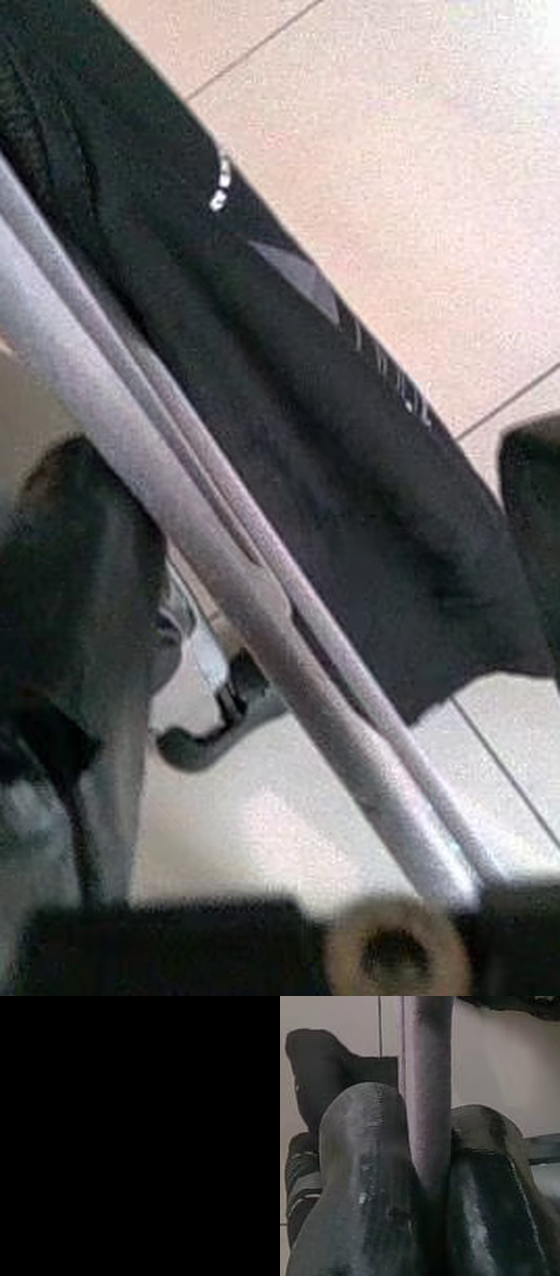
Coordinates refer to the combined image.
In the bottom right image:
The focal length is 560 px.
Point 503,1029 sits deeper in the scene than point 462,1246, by 695 millimetres.
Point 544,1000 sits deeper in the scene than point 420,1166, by 674 millimetres.
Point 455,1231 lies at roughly 67 millimetres from the camera.
